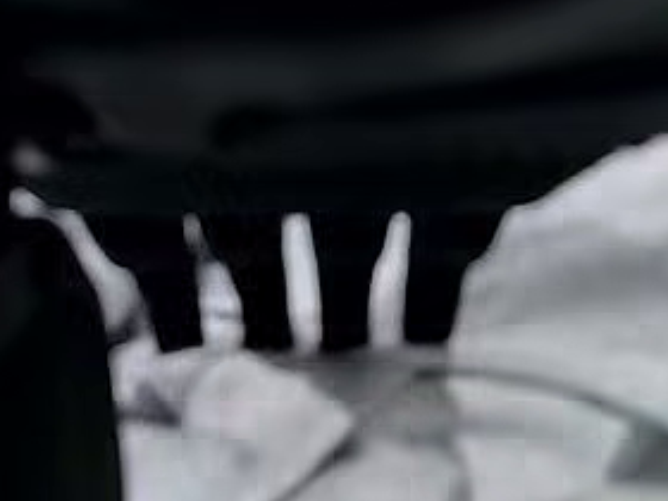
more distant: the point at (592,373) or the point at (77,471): the point at (592,373)
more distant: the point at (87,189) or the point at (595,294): the point at (595,294)
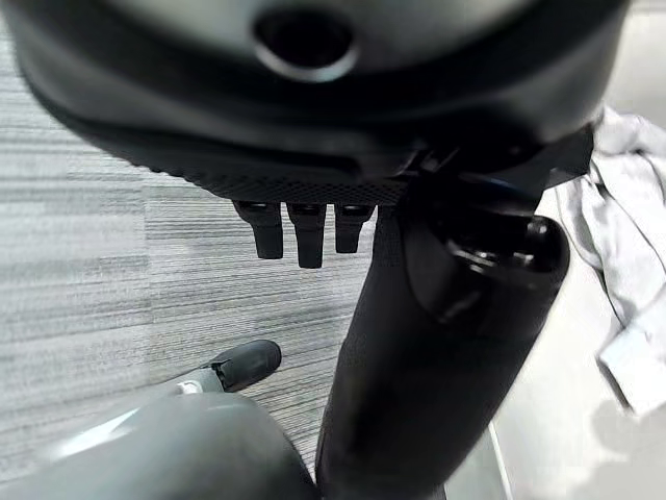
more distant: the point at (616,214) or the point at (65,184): the point at (65,184)
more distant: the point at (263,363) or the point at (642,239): the point at (263,363)
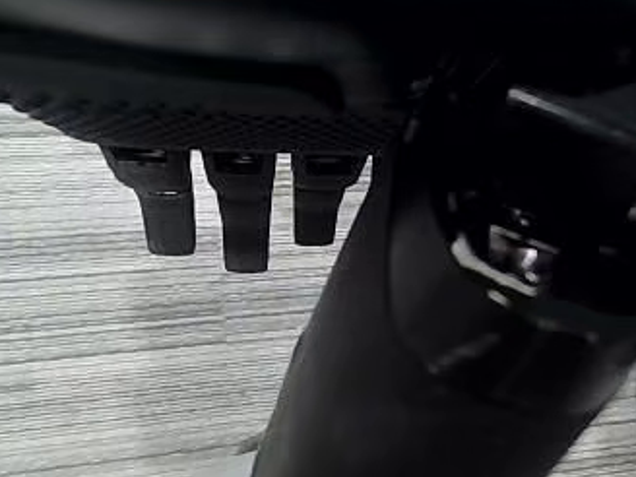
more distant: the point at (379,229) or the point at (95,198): the point at (95,198)
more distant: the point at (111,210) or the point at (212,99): the point at (111,210)
